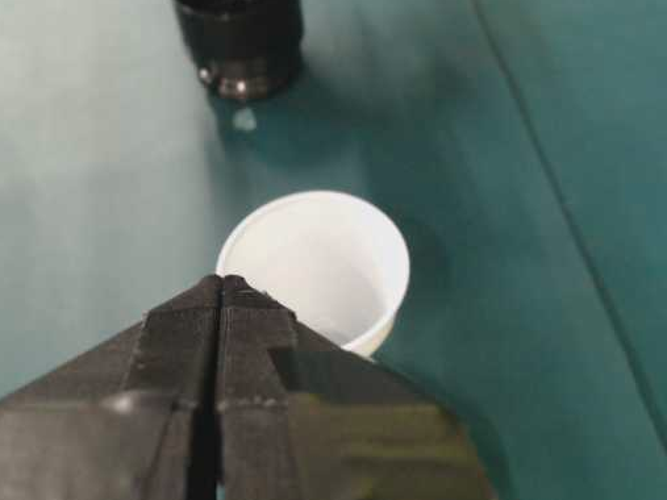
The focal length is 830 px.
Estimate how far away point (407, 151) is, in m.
0.453
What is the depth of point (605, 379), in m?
0.361
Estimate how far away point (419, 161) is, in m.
0.448
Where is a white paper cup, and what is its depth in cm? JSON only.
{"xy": [319, 269], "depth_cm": 37.9}
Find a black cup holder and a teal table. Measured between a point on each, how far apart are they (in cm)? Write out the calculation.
Black cup holder: pixel (236, 19), depth: about 43.5 cm
Teal table: pixel (24, 215), depth: about 47.3 cm
Offset across the image: about 15.8 cm
Depth offset = 47.3 - 43.5 = 3.8 cm
Total distance = sqrt(offset across the image^2 + depth offset^2) = sqrt(15.8^2 + 3.8^2) = 16.3 cm
